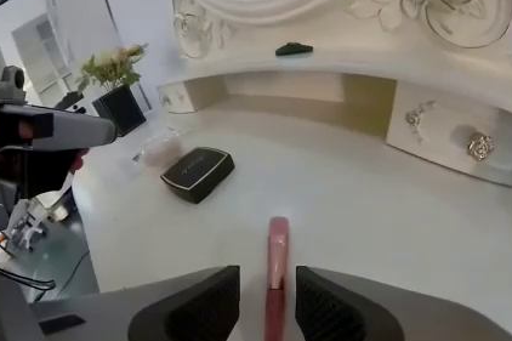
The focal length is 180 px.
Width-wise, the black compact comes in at 6.5 cm.
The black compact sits 17.5 cm from the camera.
